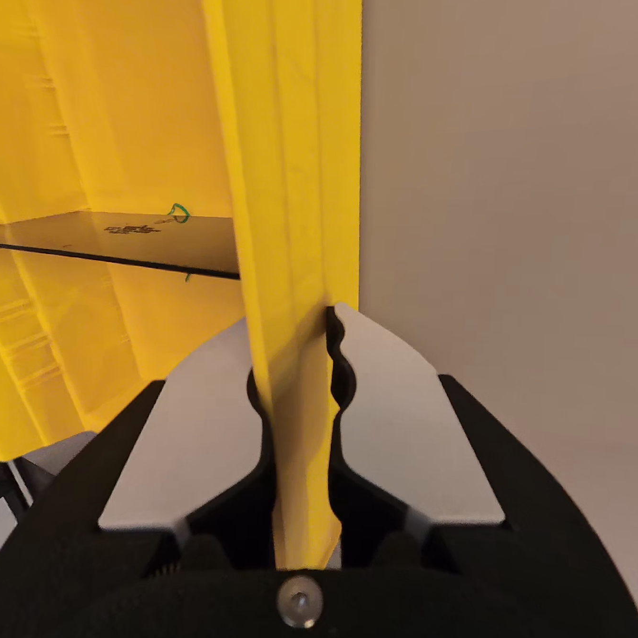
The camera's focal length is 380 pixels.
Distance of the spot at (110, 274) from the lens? 9.8 in
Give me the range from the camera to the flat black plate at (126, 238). 6.4 in
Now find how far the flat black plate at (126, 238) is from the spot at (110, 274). 4.1 in
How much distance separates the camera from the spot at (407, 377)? 3.8 in
